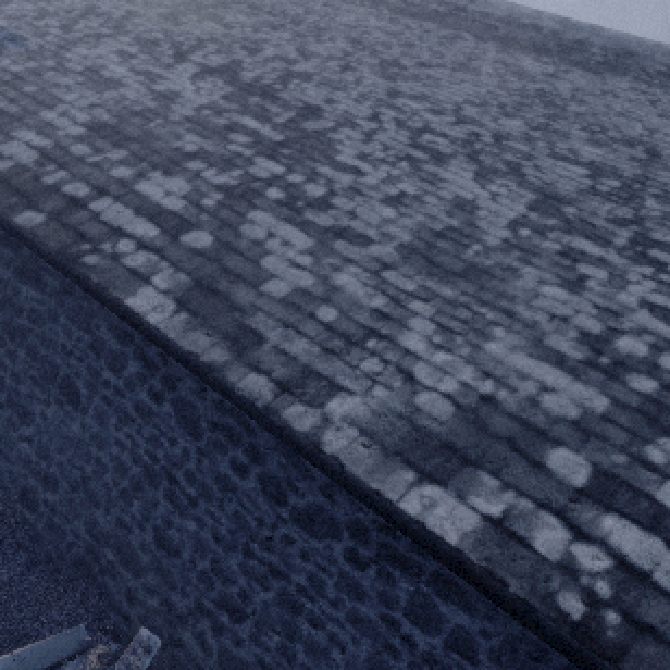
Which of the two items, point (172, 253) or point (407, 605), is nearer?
point (407, 605)

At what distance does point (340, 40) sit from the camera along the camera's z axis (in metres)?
11.5

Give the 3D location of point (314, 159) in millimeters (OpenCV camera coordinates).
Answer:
(-215, -2207, 8640)

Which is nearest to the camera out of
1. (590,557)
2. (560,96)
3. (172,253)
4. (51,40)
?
(590,557)

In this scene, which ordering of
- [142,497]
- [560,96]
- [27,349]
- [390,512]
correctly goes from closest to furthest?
1. [390,512]
2. [142,497]
3. [27,349]
4. [560,96]

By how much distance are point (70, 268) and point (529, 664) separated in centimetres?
558

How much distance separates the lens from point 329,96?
993 cm

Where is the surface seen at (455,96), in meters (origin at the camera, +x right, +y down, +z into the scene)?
(1.80, -3.52, 9.86)

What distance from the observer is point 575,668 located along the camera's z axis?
4.43m

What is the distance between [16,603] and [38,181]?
15.3ft

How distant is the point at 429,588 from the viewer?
5.04 meters

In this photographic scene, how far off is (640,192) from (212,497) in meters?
5.80

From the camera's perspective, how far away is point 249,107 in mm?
9730

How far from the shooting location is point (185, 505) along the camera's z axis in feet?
21.2

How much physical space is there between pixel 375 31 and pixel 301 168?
15.6 feet

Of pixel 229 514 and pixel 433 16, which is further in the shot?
pixel 433 16

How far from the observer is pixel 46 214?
808 centimetres

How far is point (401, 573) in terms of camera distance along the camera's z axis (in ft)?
17.0

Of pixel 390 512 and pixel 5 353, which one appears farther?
pixel 5 353

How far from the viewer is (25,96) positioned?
33.8ft

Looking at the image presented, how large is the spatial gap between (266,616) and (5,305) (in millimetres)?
4717

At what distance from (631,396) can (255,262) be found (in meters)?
3.84

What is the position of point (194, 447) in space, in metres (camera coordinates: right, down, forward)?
(-1.20, 0.97, 6.46)
